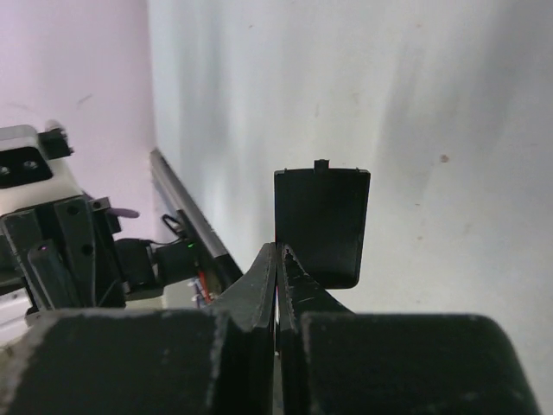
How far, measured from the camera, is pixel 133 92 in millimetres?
647

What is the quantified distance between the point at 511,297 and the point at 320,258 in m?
0.092

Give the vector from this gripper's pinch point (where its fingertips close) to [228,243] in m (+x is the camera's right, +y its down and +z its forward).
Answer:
(-0.067, 0.028, 0.298)

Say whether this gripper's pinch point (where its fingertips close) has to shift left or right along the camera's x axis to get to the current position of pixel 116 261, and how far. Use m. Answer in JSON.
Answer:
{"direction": "left", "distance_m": 0.145}

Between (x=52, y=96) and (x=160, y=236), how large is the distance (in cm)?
39.7

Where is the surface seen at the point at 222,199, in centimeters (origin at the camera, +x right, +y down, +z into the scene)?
(-7.4, -1.4, 43.5)

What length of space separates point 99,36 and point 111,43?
20 mm

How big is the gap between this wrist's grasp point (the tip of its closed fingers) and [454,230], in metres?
0.094

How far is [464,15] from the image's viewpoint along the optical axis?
5.81 inches

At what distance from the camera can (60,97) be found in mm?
594

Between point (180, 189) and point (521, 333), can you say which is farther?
point (180, 189)

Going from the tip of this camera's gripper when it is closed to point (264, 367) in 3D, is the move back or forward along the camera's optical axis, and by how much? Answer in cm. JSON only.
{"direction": "back", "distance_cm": 9.2}

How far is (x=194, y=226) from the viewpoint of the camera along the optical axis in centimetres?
56.5

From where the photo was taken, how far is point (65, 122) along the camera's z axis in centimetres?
62.0

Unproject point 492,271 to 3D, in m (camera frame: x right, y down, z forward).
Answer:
(0.101, 0.029, 0.159)

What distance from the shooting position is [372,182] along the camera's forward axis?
0.700ft

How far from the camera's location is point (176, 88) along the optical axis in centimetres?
51.2

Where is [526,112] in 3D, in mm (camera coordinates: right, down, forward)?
(100, -39, 135)

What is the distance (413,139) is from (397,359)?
17.1 centimetres

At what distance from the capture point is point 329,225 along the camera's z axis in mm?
141

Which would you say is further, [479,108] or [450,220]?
[450,220]

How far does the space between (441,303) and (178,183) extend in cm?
52.9

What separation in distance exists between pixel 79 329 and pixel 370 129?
0.198 m

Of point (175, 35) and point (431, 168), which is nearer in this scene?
point (431, 168)

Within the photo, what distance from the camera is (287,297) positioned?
0.278 feet

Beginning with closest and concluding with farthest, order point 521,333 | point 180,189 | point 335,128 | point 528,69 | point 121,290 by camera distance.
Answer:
point 528,69
point 521,333
point 335,128
point 121,290
point 180,189

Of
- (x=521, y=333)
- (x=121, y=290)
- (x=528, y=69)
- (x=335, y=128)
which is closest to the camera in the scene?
(x=528, y=69)
